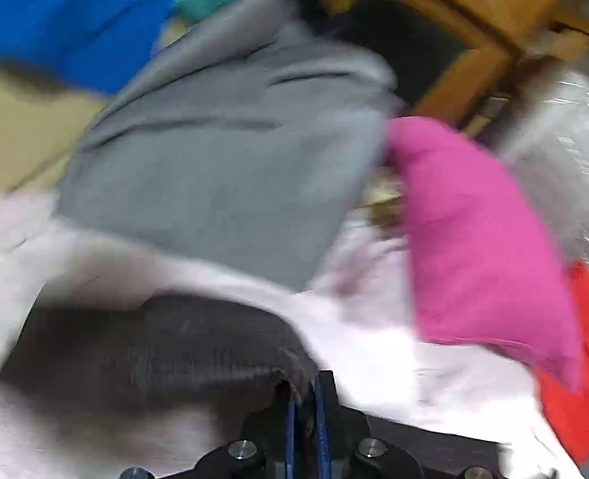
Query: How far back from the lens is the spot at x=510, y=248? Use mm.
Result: 293 millimetres
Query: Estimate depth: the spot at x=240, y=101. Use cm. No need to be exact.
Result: 31 centimetres
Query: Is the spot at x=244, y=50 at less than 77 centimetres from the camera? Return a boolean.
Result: true
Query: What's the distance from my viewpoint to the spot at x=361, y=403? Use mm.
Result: 272 millimetres
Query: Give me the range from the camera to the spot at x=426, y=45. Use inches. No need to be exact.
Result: 23 inches
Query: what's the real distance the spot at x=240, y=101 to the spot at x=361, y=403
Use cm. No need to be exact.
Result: 30 centimetres
